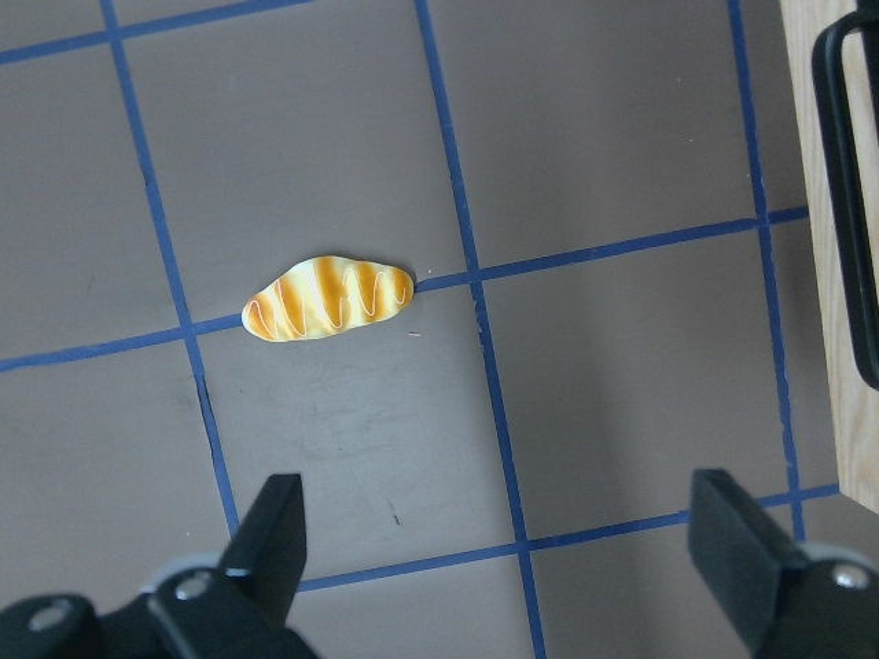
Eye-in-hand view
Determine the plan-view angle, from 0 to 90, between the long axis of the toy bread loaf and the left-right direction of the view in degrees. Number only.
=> 16
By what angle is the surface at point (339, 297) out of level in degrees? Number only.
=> 7
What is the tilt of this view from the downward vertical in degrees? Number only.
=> 7
